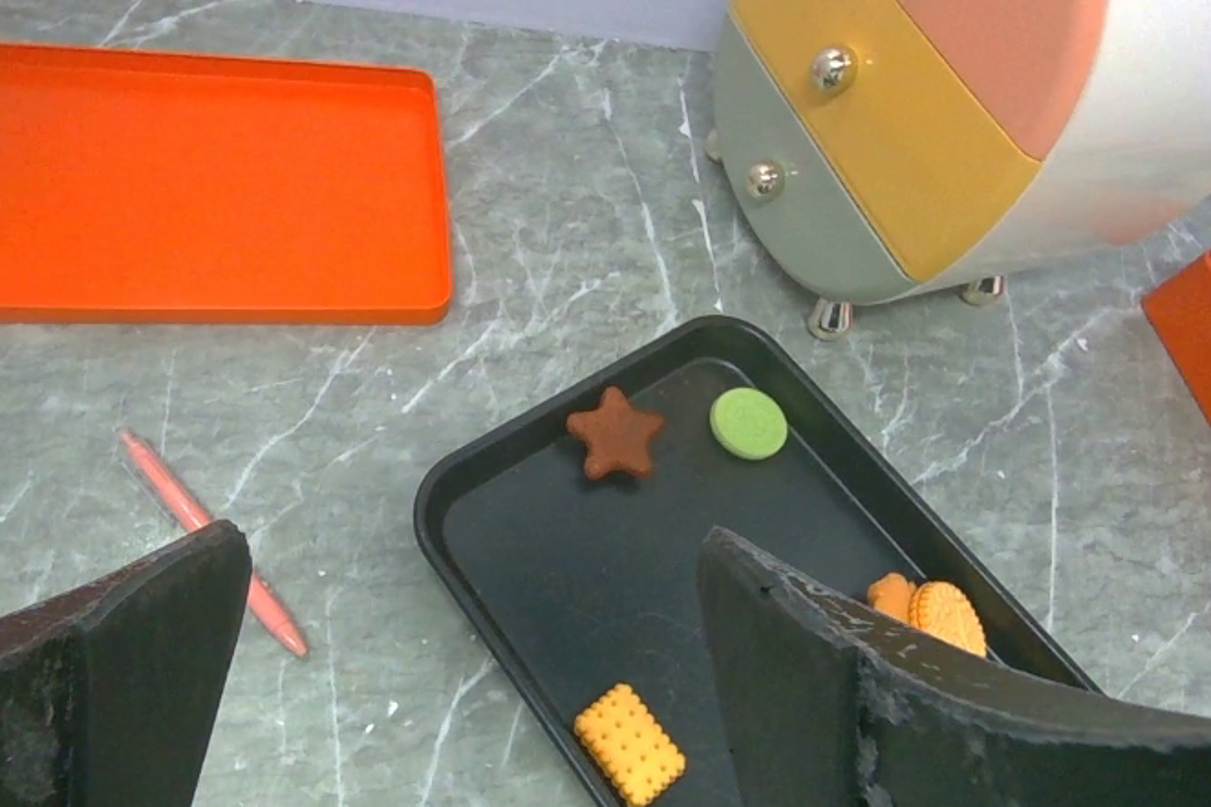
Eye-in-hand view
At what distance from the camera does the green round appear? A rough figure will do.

45 cm

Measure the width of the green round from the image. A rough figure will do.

4 cm

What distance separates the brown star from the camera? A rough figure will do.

42 cm

